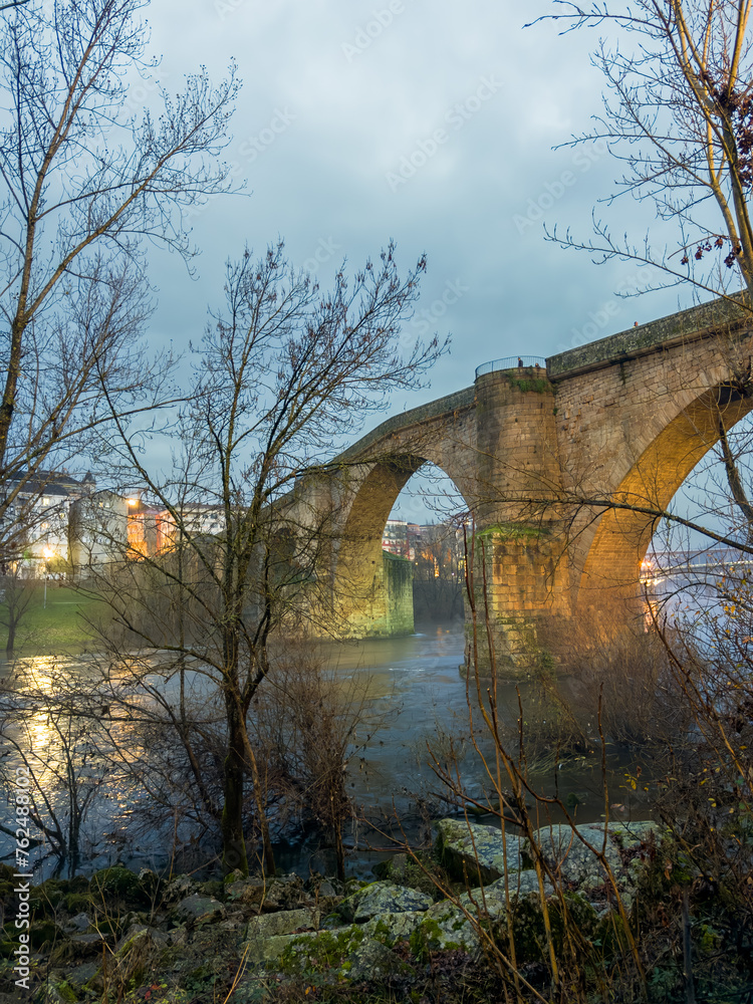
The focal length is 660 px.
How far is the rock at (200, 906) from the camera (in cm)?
422.7
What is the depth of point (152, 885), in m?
5.117
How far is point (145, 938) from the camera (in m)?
3.664
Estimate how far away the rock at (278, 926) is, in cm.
358.4
